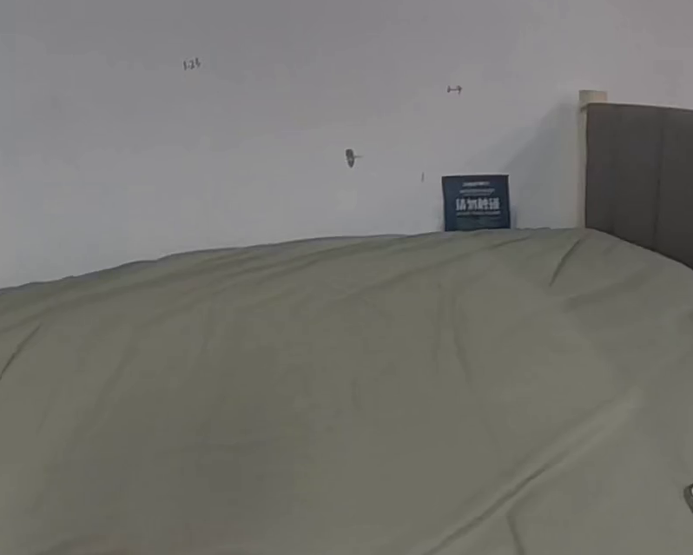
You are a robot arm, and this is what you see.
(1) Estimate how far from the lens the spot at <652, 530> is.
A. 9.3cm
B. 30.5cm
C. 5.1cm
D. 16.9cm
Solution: B. 30.5cm
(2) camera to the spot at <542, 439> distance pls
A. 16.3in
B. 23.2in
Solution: A. 16.3in
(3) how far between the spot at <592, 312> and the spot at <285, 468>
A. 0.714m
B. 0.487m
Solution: B. 0.487m
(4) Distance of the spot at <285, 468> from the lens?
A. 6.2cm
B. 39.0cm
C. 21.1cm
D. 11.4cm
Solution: B. 39.0cm
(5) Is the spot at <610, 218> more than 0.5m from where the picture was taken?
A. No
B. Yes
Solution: B. Yes
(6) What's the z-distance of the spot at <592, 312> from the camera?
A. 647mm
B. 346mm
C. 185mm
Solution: A. 647mm
